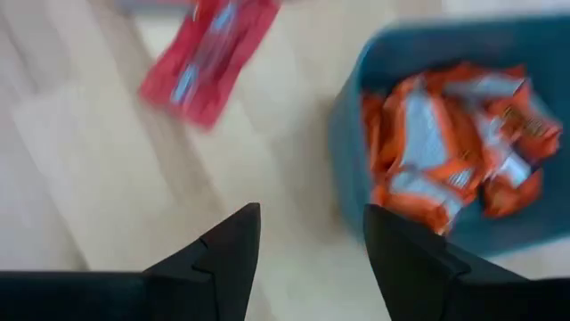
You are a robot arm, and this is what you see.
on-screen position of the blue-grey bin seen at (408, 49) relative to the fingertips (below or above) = above
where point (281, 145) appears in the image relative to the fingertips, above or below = above
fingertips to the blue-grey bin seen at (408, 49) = 121mm
